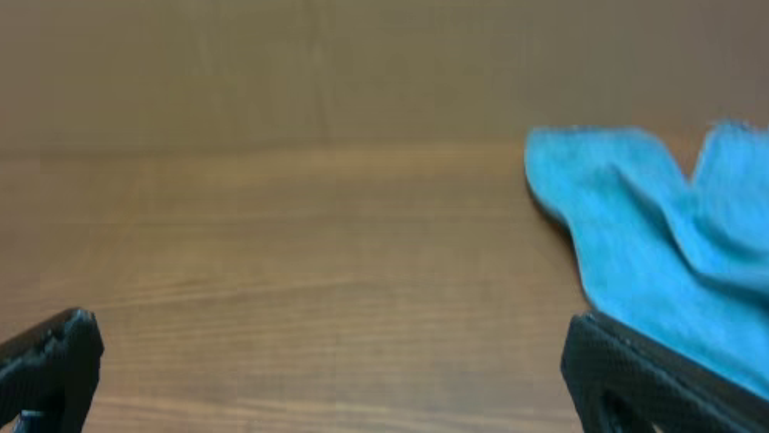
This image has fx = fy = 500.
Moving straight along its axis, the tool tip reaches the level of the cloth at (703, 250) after 0.246 meters.
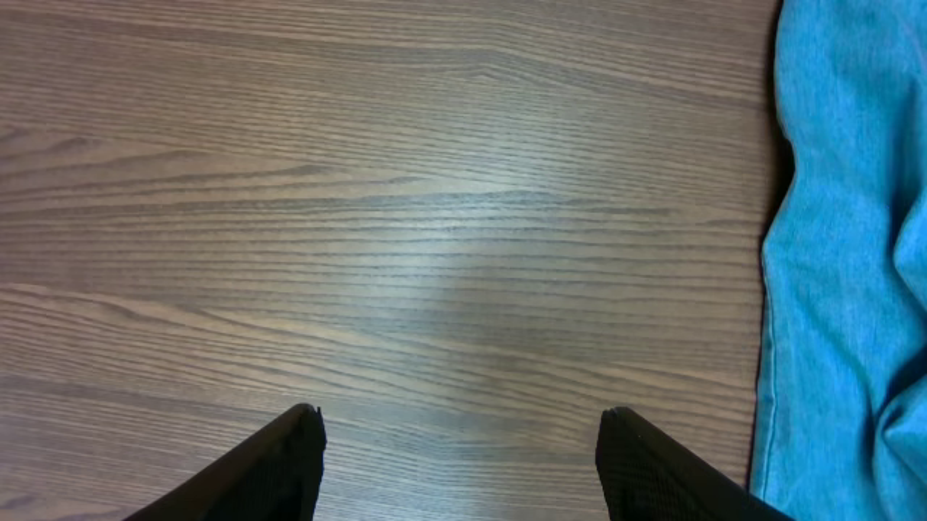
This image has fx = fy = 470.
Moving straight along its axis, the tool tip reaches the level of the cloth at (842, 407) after 0.192 meters.
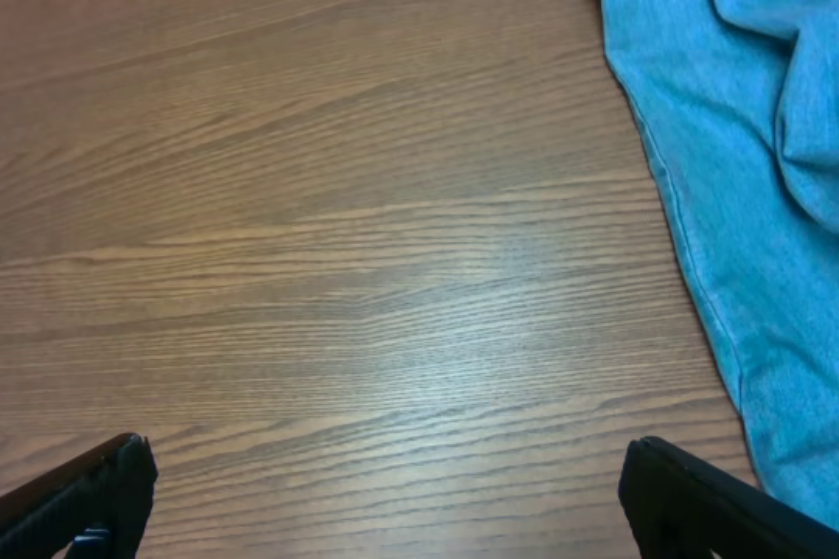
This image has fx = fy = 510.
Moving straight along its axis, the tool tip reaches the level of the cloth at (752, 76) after 0.311 meters.
